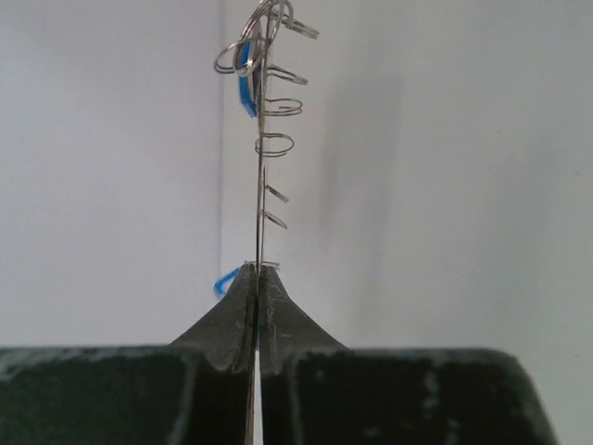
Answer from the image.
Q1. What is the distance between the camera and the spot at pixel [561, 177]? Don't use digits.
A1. twenty-one centimetres

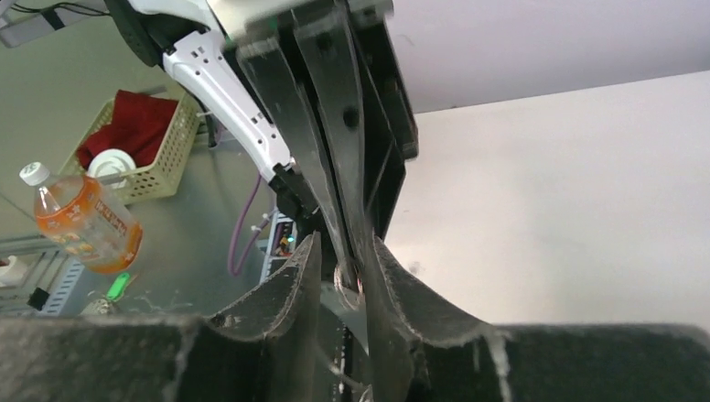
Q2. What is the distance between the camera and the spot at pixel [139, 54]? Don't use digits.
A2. forty-six centimetres

